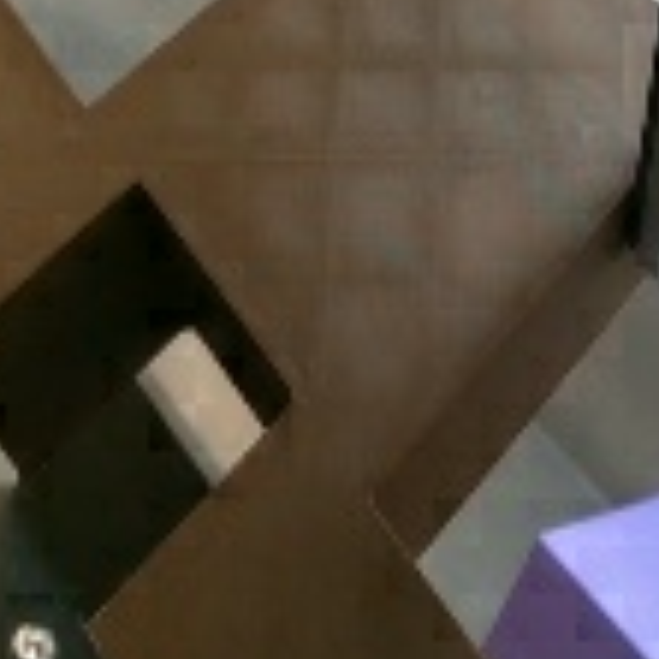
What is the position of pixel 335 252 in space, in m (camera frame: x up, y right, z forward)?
(0.007, 0.001, 0.111)

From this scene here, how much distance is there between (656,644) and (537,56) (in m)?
0.22

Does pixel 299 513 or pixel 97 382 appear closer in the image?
pixel 299 513

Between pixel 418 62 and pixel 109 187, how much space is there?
0.04 meters

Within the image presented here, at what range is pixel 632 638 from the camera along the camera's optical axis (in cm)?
28.6

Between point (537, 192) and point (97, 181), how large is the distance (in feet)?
0.18

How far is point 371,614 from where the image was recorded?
0.09m

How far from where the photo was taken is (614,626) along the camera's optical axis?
0.29 metres

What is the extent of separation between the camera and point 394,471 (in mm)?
101

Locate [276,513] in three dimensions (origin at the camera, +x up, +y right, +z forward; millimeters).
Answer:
(-14, -5, 99)

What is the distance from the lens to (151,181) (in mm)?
118

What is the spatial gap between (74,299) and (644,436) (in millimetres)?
514

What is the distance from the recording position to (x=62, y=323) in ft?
0.41

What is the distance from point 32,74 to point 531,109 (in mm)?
66

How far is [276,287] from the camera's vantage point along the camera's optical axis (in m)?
0.11

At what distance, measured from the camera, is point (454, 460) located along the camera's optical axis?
114mm

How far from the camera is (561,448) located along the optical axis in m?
0.60

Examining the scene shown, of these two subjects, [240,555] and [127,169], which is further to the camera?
[127,169]

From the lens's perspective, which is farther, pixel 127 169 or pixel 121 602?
pixel 127 169

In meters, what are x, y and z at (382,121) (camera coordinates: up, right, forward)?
(0.020, 0.007, 0.117)

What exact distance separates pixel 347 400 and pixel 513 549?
0.36m
